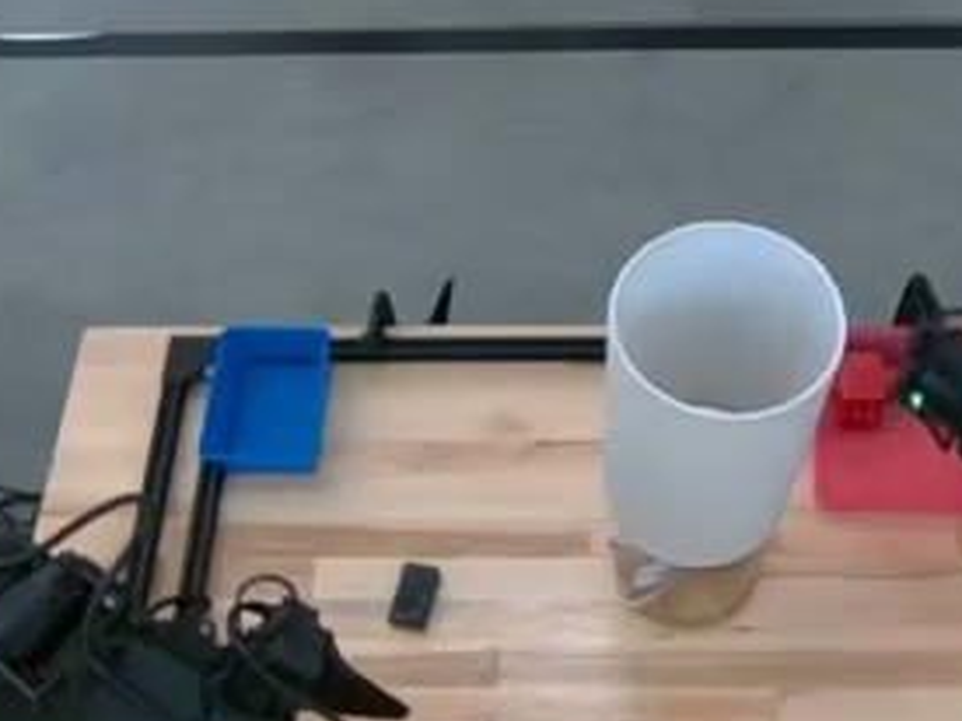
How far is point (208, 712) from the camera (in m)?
0.68
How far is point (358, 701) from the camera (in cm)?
78.0
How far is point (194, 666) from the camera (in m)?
0.69
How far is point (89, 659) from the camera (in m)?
0.60
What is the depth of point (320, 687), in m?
0.77
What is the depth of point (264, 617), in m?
0.71
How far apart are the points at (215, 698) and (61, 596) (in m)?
0.11
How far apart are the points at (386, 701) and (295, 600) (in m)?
0.12
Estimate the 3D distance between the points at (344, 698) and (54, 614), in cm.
19.9
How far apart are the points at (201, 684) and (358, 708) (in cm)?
12.6
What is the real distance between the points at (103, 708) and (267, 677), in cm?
9.8
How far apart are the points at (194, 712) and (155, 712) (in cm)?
7.6
